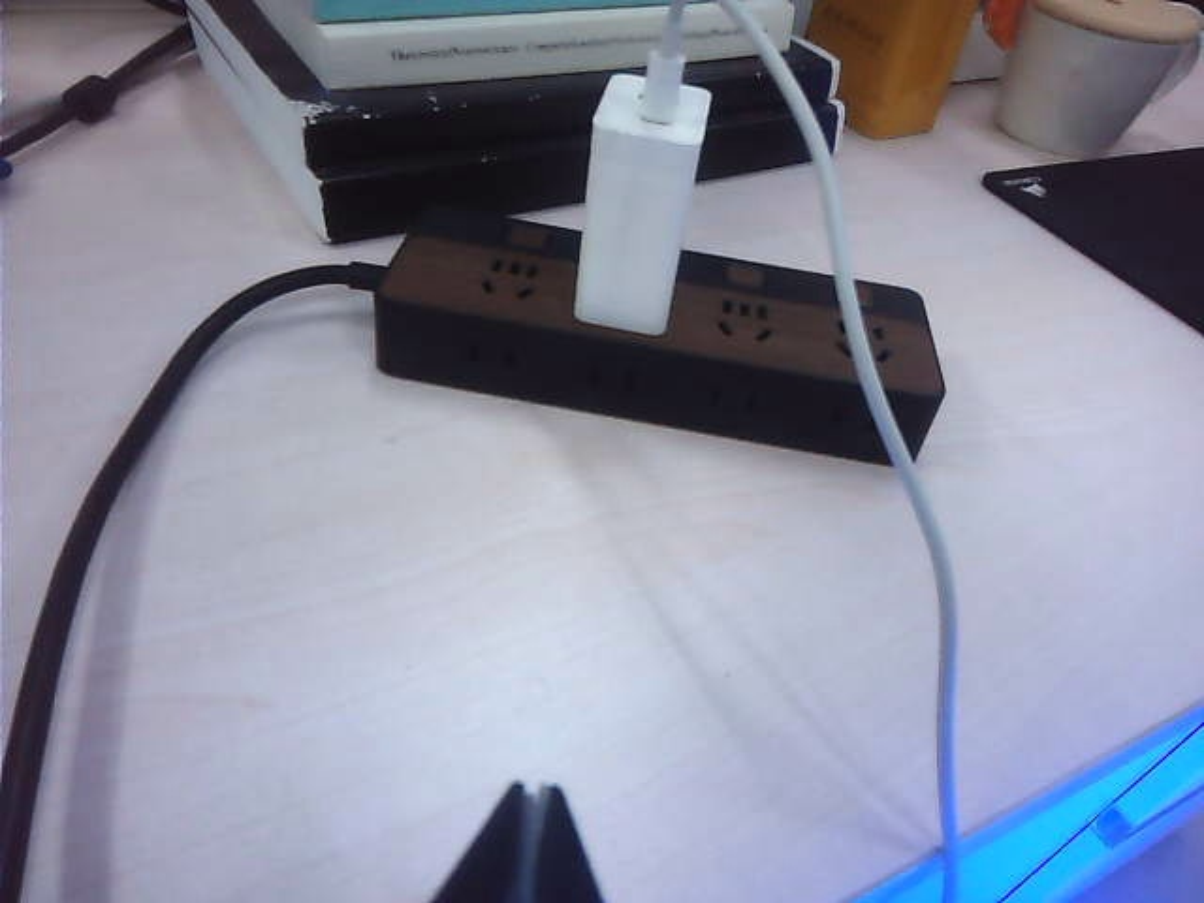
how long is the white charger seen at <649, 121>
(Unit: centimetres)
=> Approximately 8.6cm.
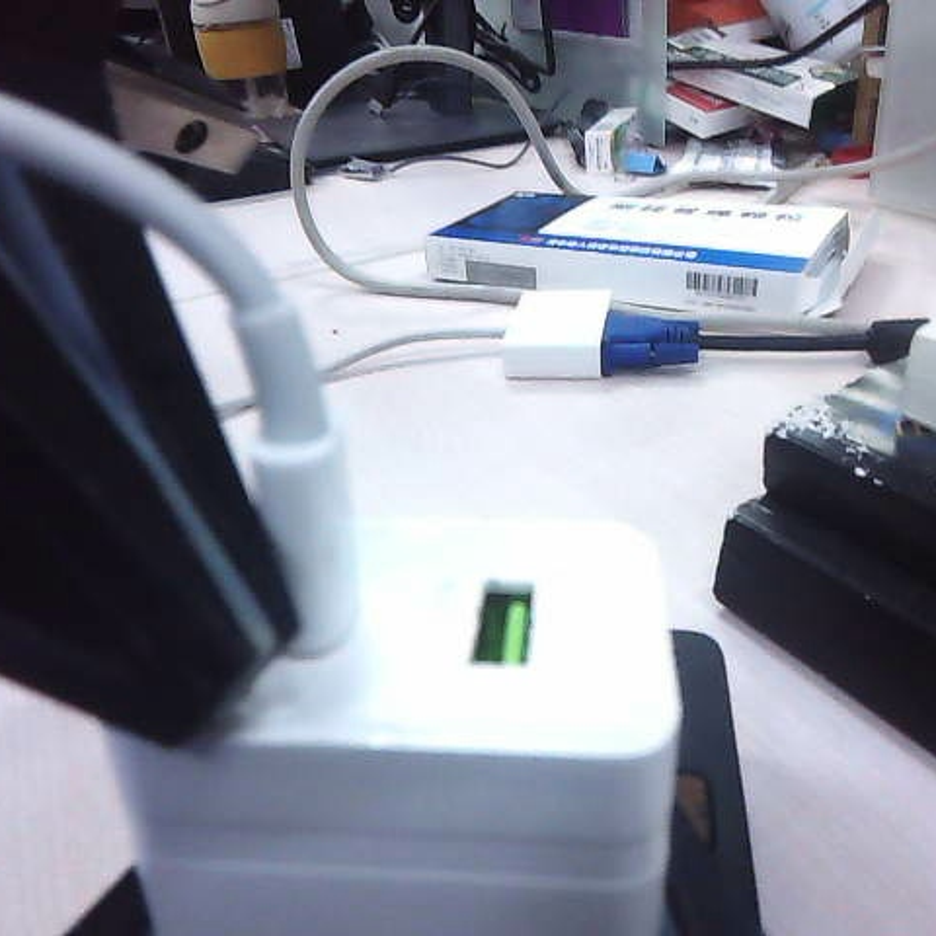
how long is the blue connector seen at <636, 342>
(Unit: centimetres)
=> Approximately 3.7cm.
